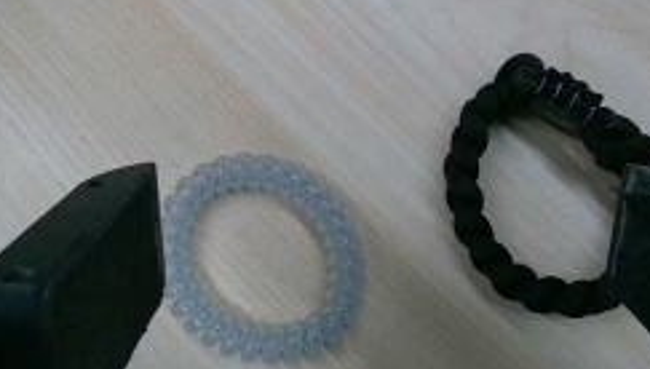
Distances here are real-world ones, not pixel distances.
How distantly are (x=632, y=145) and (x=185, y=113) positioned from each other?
0.108m

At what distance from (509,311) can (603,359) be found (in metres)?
0.023

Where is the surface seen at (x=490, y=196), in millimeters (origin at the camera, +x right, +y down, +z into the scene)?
(41, 3, 141)

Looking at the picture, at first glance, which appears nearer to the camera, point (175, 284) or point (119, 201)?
point (119, 201)

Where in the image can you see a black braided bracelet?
(517,169)

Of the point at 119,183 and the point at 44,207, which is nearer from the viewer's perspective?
the point at 119,183

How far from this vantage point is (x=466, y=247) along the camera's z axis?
13.4 centimetres

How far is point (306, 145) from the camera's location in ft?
0.487

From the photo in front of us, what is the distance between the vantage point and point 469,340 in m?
0.136

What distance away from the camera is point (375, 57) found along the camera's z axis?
0.150 metres

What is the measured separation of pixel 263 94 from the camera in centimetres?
15.2

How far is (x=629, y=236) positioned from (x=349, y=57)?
0.087m

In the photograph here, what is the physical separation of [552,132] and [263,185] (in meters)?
0.073

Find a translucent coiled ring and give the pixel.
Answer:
[263, 252]

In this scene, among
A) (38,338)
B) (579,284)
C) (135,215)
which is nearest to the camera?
(38,338)

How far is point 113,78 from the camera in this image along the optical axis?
15.7 cm

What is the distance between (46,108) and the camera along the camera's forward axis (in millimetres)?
158

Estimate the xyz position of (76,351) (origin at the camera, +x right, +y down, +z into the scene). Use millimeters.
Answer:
(-30, 20, 70)

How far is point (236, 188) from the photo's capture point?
0.483ft
